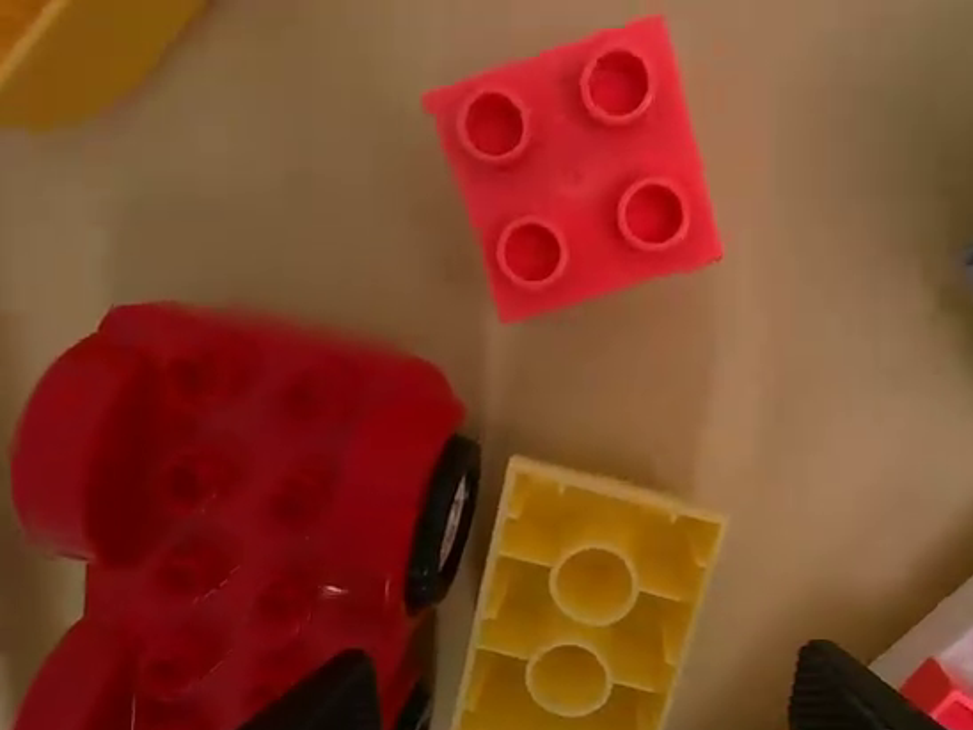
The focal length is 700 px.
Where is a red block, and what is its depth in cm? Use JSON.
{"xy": [570, 146], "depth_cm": 9.0}
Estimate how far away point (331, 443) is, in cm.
10.1
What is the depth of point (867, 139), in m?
0.107
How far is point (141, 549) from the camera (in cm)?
10.5
